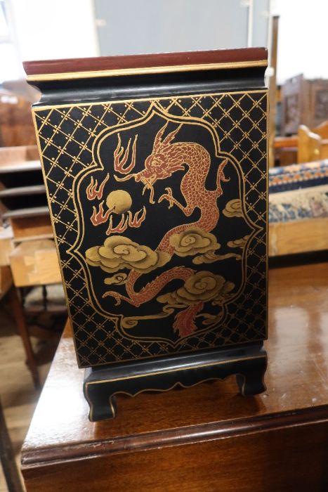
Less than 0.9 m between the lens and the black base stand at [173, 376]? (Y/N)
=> Y
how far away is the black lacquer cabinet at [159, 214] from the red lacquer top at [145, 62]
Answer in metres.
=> 0.186 m
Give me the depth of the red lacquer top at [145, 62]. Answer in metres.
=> 0.548 m
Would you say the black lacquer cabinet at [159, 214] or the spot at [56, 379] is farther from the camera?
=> the spot at [56, 379]
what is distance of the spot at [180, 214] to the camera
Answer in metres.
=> 0.615 m
